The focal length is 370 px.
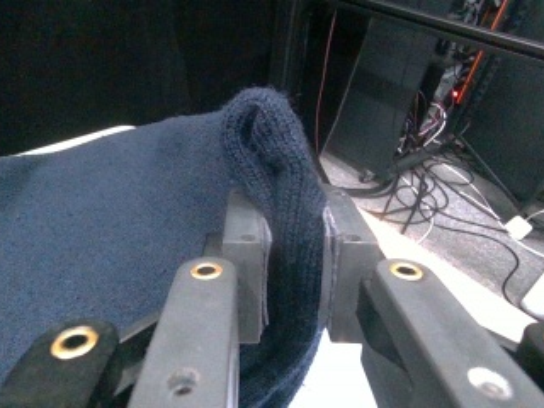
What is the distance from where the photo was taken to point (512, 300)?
1.25 metres

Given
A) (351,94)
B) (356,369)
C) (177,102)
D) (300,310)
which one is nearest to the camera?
(300,310)

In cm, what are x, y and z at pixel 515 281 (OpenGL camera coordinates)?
(84.9, -27.0, -131.7)

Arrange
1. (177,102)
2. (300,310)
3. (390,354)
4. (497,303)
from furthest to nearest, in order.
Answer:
(177,102) → (497,303) → (300,310) → (390,354)

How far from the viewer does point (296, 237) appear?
3.55 inches

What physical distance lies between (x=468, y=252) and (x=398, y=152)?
1.617 ft

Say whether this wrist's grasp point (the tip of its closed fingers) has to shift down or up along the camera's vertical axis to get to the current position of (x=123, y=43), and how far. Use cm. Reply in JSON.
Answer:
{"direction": "up", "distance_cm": 42.1}

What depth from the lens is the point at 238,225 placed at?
88 millimetres

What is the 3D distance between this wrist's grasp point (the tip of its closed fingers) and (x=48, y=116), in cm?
97.3

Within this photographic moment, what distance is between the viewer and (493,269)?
1350mm

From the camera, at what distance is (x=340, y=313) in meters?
0.09

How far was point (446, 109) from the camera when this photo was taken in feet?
5.46

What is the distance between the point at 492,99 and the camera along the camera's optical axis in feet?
5.06

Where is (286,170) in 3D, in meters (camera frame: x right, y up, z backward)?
(0.003, 0.008, -0.092)

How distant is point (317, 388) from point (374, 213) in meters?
1.30

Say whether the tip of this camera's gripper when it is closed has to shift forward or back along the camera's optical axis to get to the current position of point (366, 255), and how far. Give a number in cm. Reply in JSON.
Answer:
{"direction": "back", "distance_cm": 3.2}

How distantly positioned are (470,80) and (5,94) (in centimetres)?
169.0

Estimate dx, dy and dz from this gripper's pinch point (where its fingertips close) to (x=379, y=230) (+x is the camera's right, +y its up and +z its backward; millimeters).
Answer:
(115, -23, -303)

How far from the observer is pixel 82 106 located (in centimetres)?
93.6

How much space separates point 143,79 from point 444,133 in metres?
1.36

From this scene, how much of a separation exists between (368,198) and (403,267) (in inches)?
60.44

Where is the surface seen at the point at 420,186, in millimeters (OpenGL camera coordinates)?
(652, 78, -1650)

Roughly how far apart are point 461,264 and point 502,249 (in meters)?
0.21

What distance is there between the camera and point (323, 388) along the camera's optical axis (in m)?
0.26

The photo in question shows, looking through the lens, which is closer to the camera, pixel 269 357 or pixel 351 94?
pixel 269 357

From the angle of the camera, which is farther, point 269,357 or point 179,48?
point 179,48

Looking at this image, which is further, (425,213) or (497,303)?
(425,213)
